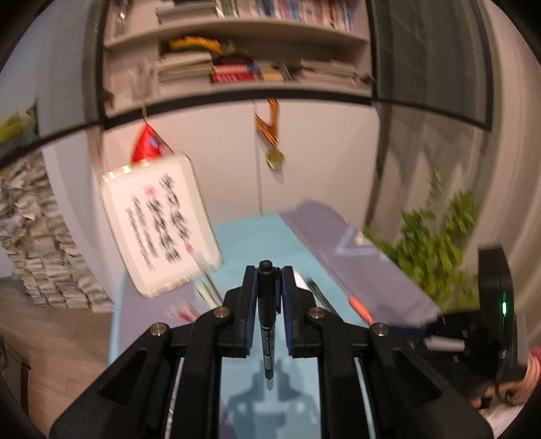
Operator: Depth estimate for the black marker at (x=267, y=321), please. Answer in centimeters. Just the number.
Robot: 12.1
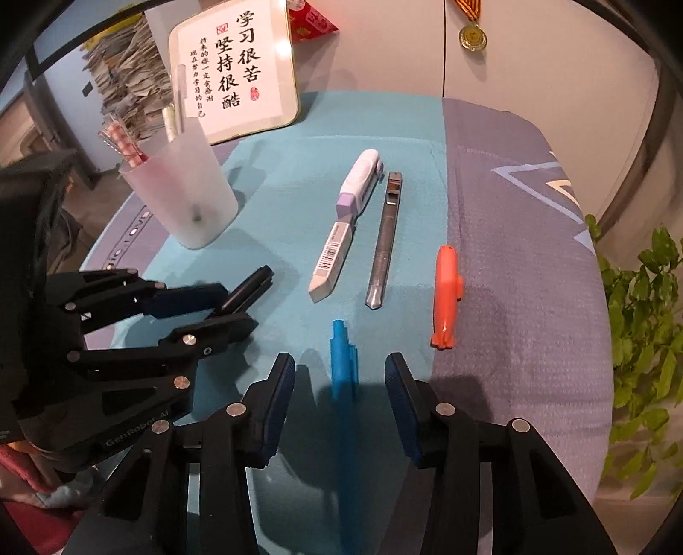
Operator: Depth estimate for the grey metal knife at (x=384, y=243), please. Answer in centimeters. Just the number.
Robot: 17.7
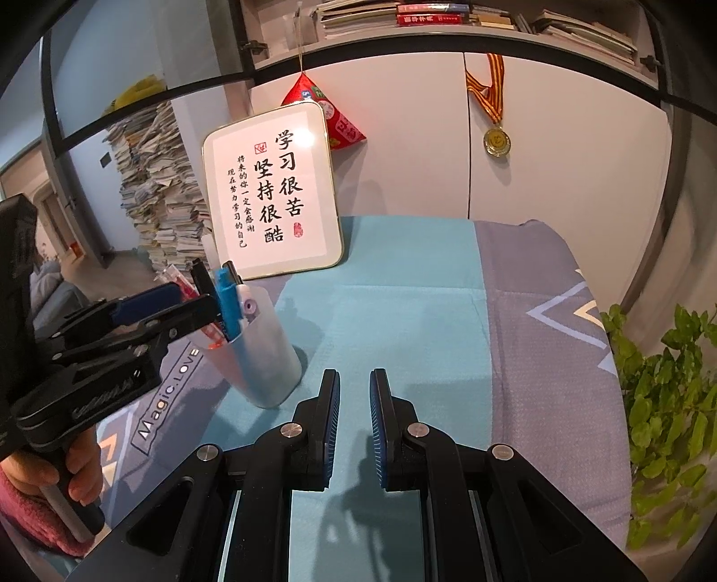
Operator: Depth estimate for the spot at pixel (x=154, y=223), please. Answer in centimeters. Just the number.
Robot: 112.5
